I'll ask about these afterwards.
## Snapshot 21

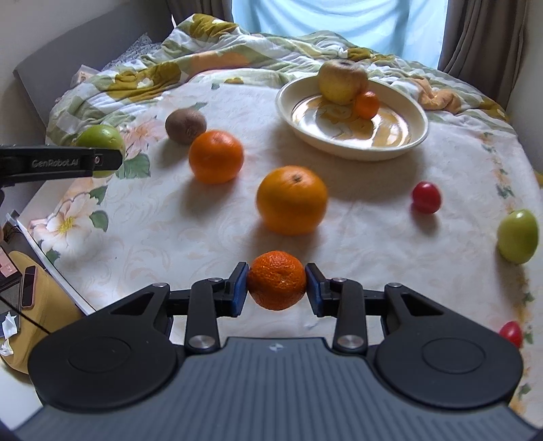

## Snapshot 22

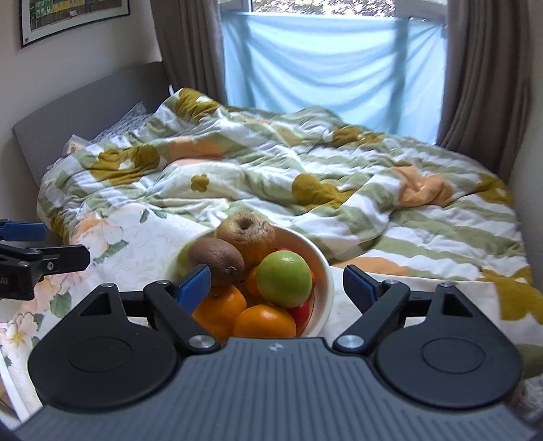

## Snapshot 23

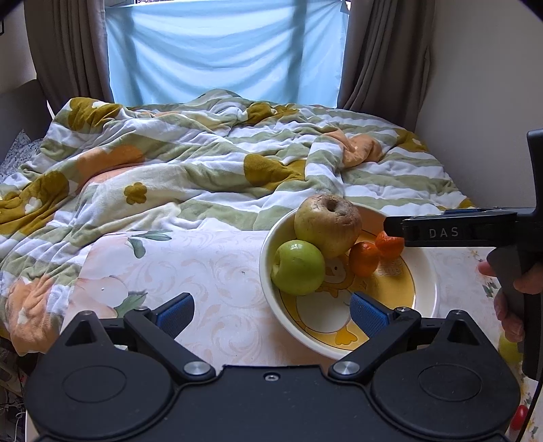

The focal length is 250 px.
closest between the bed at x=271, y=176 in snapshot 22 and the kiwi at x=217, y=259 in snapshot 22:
The kiwi
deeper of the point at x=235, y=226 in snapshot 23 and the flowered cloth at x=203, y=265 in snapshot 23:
The point at x=235, y=226 in snapshot 23
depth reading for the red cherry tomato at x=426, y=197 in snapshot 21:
20.9 centimeters
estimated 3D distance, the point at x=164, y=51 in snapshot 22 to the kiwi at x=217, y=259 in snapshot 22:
167.9 centimeters
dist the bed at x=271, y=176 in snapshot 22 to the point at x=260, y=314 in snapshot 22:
58.1 centimeters
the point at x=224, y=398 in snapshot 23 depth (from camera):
5.1 centimeters
